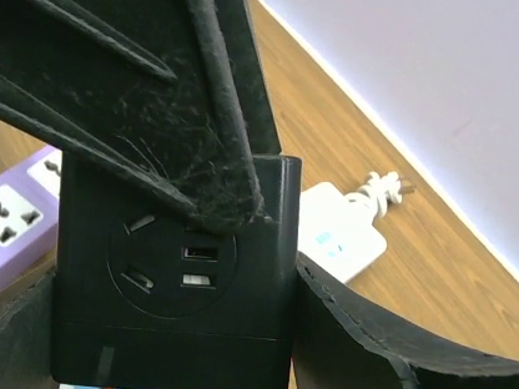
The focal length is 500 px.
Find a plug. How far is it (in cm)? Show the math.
Position in the image: (166, 293)
Edge pixels: (58, 266), (294, 280)
Span in the image = sqrt((294 - 58)^2 + (280 - 266)^2) = 236 px
True span: about 5.7 cm
Distance = focal length * true span / span in the image = 500 * 5.7 / 236 = 12.1 cm
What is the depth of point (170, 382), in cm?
11.4
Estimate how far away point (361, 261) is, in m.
0.388
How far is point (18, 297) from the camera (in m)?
0.108
